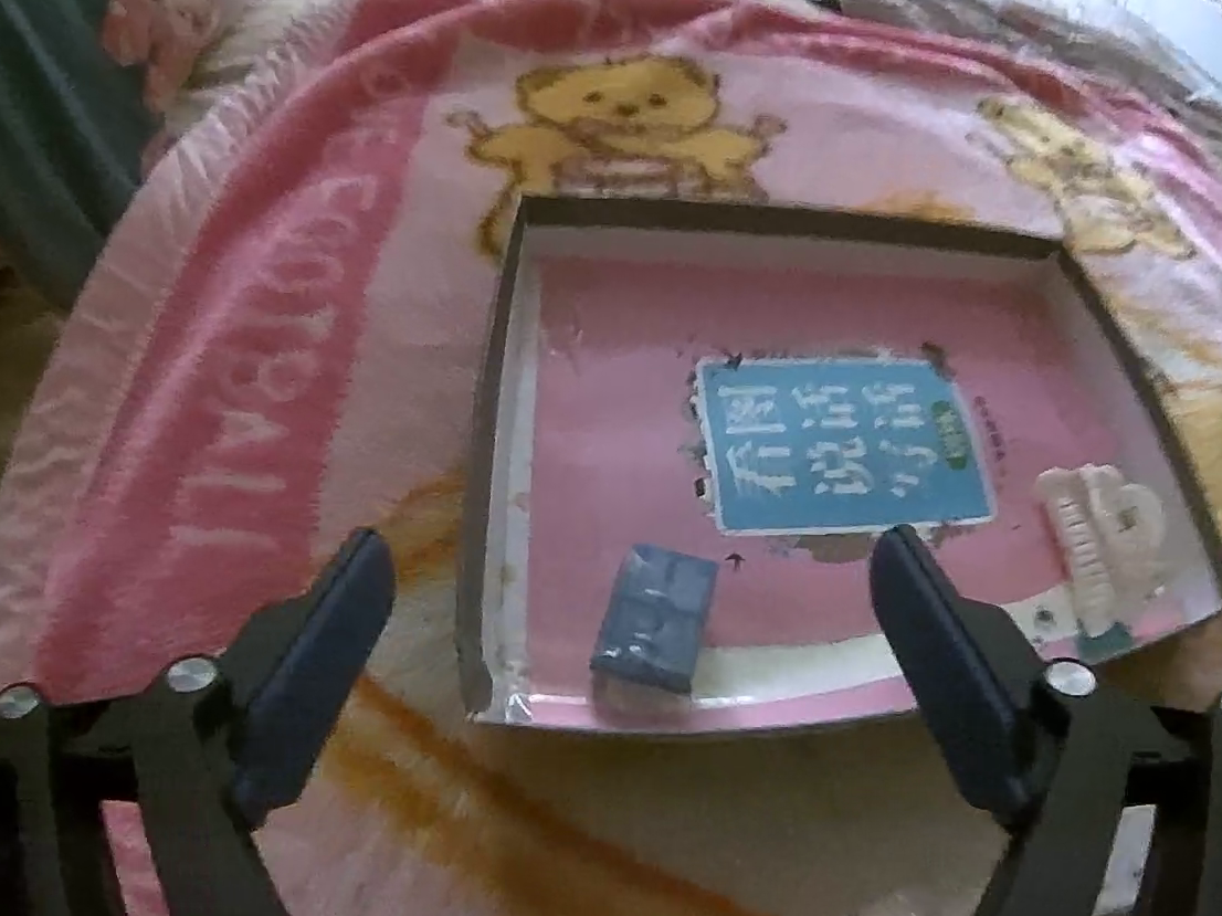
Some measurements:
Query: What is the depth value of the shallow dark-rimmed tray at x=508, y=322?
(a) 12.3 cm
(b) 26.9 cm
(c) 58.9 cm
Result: b
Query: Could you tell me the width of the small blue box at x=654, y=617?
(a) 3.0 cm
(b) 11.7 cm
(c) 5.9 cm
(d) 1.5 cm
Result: a
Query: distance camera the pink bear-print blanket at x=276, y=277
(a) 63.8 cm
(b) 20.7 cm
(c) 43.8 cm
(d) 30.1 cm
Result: d
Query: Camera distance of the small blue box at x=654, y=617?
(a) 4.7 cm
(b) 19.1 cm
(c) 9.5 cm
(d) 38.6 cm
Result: b
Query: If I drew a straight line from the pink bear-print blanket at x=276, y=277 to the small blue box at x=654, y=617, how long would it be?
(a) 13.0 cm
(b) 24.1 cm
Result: b
